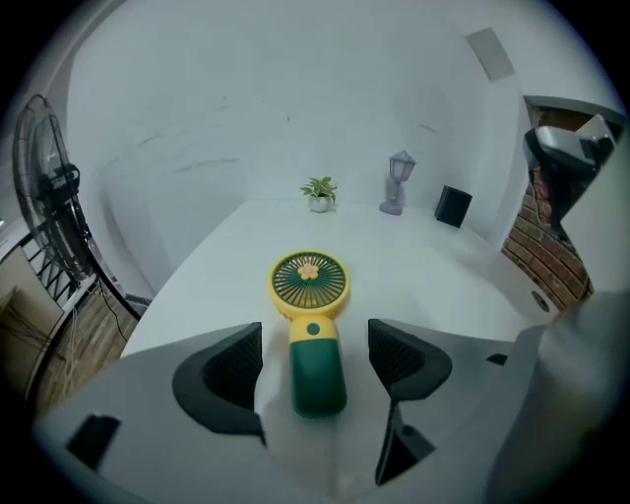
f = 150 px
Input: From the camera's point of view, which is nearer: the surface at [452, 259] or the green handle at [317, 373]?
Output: the green handle at [317, 373]
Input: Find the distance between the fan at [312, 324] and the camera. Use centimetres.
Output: 10.2 centimetres
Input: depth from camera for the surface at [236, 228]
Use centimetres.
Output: 29.7 centimetres
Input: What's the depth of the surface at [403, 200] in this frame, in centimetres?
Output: 48.3 centimetres
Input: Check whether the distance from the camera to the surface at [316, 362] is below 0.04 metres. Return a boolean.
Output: false
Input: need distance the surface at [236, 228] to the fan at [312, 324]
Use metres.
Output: 0.277 metres
